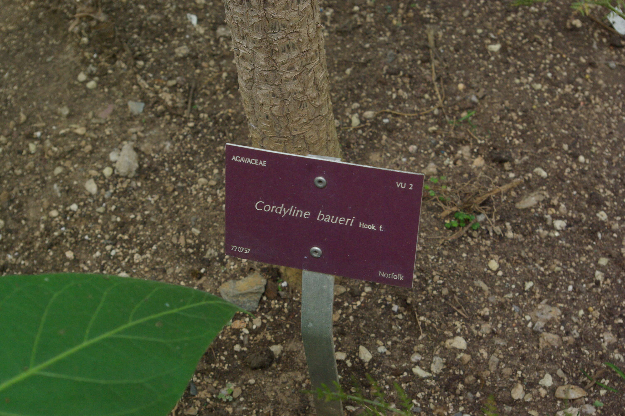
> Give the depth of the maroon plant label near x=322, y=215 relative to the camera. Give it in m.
0.355
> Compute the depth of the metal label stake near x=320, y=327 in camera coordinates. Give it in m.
0.365
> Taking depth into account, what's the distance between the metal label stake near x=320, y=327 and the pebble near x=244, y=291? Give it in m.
0.135
